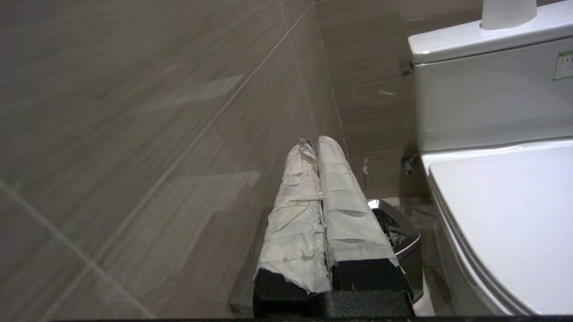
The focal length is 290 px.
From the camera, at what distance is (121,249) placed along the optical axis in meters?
0.240

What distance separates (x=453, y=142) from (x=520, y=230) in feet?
1.019

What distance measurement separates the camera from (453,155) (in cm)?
85.2

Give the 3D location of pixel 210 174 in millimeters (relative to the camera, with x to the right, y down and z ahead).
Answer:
(-94, 12, 364)

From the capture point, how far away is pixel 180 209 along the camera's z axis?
30.7cm

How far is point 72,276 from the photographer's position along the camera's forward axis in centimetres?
20.3

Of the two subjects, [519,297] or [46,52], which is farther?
[519,297]

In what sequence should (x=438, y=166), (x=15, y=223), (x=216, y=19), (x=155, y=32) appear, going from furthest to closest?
1. (x=438, y=166)
2. (x=216, y=19)
3. (x=155, y=32)
4. (x=15, y=223)

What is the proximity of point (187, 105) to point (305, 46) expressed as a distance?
0.587 m

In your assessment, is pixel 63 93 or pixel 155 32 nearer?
pixel 63 93

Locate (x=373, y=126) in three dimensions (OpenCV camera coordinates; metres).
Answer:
(0.363, -0.160, 1.209)

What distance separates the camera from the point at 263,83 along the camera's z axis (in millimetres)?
541

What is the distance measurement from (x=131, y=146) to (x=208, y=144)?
11.3 centimetres

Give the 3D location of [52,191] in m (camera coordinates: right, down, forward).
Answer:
(-0.158, 0.018, 0.196)

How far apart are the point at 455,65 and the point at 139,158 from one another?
0.721 metres

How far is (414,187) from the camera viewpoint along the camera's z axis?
1.336 metres

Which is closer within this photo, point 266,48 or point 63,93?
point 63,93

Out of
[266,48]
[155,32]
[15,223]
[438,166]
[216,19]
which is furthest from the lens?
[438,166]

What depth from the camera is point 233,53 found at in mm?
451

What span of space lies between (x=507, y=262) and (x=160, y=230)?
1.994ft

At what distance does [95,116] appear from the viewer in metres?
0.230

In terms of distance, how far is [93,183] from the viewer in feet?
0.733

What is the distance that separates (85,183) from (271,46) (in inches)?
18.72
